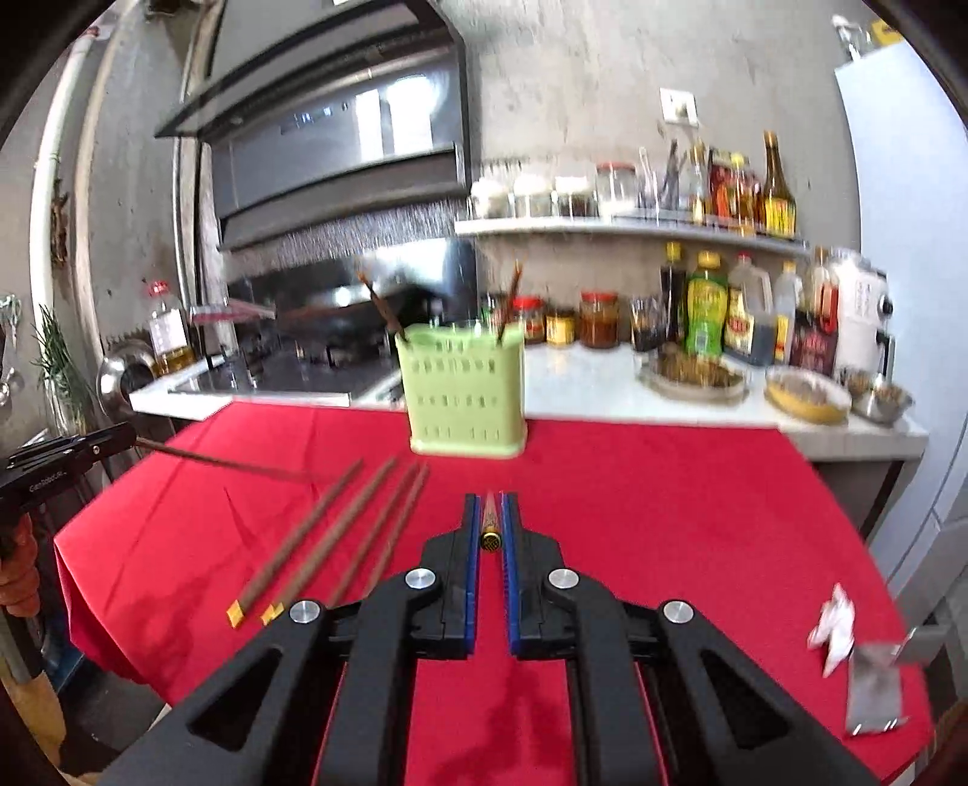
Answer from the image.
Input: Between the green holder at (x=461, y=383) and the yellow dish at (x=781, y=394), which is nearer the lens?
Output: green holder
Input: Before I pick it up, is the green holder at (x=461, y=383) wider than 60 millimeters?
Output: Yes.
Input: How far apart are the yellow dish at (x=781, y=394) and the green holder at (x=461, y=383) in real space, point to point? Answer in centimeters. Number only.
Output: 51.4
